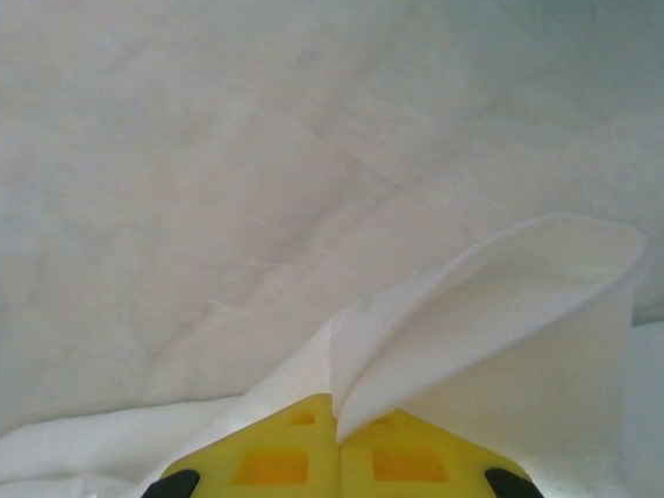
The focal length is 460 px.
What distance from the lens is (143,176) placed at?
24.7cm

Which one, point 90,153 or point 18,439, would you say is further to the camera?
point 18,439

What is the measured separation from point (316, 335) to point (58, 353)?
184mm

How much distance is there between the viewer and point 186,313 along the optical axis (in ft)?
0.764

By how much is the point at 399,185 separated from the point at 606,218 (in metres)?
0.073

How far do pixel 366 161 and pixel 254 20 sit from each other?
92 millimetres

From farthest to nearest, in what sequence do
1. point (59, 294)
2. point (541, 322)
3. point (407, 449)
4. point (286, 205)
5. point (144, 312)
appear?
point (59, 294), point (144, 312), point (286, 205), point (541, 322), point (407, 449)

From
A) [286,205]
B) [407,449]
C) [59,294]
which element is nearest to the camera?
[407,449]

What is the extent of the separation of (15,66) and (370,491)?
1.173 ft

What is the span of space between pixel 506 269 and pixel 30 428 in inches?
12.18

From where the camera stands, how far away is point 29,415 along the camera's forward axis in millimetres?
293

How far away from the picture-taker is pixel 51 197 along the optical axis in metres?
0.283

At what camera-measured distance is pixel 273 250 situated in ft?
0.687

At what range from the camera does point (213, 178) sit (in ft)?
0.740

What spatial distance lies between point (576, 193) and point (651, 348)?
5.5 centimetres

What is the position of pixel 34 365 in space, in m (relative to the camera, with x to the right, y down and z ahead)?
(-0.191, 0.075, 0.291)

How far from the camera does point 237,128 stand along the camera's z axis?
0.219 metres

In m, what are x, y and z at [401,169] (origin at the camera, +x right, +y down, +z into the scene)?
(0.028, -0.032, 0.182)

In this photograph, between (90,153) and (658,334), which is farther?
(90,153)

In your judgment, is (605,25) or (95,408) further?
(95,408)

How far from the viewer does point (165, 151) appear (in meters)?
0.240

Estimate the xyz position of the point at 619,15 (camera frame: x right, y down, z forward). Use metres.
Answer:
(0.095, -0.077, 0.149)

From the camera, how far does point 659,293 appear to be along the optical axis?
0.144 m
